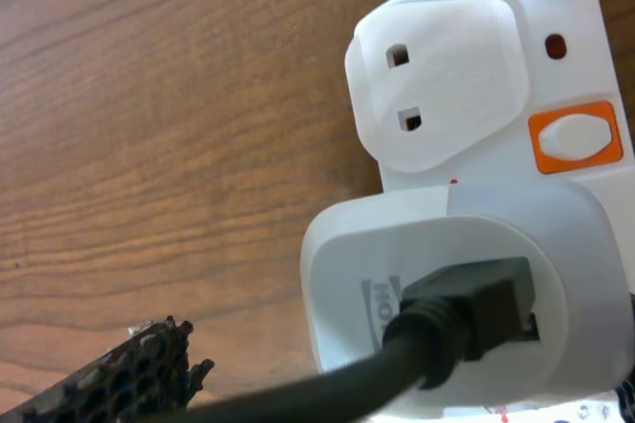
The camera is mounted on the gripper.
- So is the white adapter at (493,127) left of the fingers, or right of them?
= right
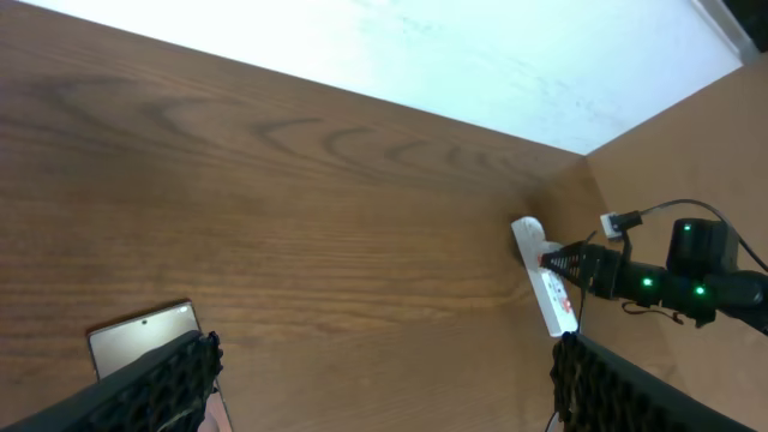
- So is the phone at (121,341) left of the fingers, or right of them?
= left
